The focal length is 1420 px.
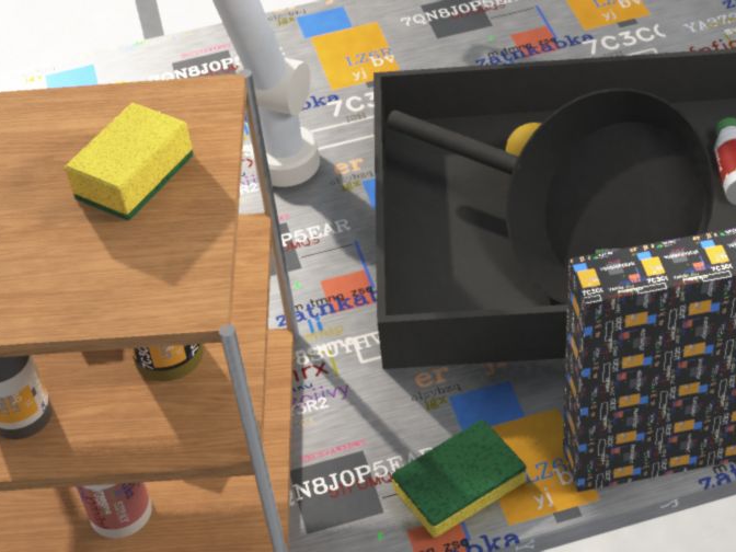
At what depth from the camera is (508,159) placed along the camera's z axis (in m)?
1.562

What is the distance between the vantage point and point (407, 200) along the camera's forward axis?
165.7 cm

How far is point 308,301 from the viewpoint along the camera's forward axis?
156.6 cm

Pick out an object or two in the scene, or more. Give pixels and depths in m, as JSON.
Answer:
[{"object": "sponge", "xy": [129, 161], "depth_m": 1.144}, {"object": "bottle", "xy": [11, 394], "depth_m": 1.188}]

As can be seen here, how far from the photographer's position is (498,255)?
1.585m

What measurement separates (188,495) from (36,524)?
0.488ft

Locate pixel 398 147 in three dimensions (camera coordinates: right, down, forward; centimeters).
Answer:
(3.7, -15.6, 172.2)

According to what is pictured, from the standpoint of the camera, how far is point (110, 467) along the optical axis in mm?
1202

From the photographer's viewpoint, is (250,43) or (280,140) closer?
(250,43)

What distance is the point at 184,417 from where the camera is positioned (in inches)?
48.47

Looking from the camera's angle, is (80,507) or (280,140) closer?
(80,507)

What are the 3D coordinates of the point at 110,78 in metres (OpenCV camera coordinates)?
(-0.338, -0.259, 1.864)

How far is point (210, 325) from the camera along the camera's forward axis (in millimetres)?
1067

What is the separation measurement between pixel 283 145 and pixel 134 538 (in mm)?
521

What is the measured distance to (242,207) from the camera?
5.502 ft

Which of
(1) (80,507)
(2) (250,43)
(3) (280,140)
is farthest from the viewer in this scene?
(3) (280,140)

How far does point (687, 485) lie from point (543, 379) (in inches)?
7.42

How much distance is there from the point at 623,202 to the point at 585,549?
3.065 feet
